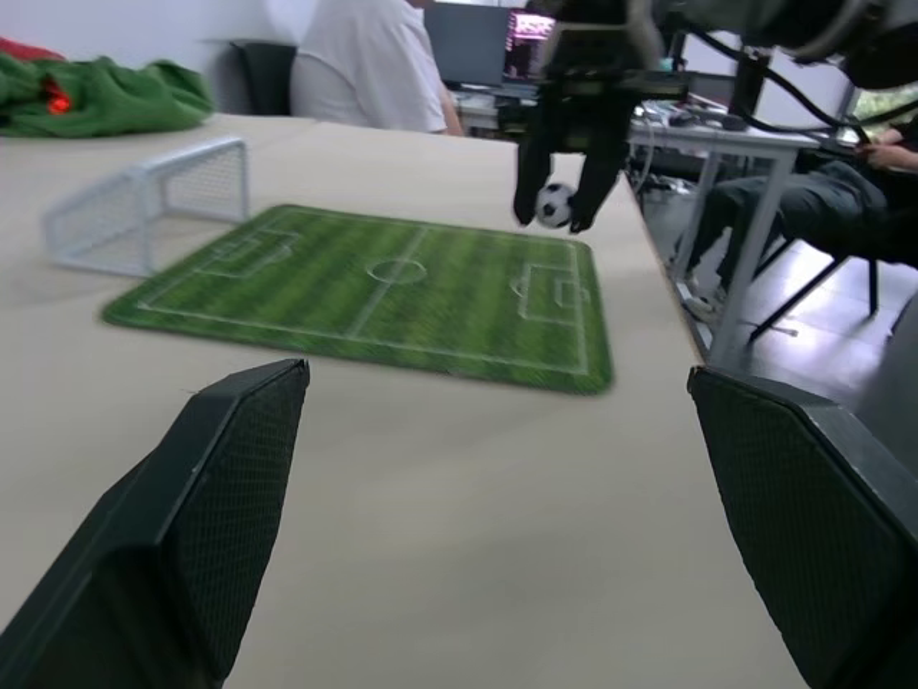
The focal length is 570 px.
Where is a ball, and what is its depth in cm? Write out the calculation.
Position in the image: (555, 205)
Opposite edges: (551, 228), (556, 183)
Span in pixels = sqrt((556 - 551)^2 + (228 - 183)^2) = 45 px
True span: about 2.7 cm
Depth = focal length * true span / span in pixels = 570 * 2.7 / 45 = 34.2 cm
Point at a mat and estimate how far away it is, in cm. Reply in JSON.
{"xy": [389, 280], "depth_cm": 31.2}
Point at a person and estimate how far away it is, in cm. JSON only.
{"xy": [373, 66], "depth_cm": 113.0}
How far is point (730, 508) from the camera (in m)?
0.09
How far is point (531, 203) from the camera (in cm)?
33.6
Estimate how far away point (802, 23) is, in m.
0.30
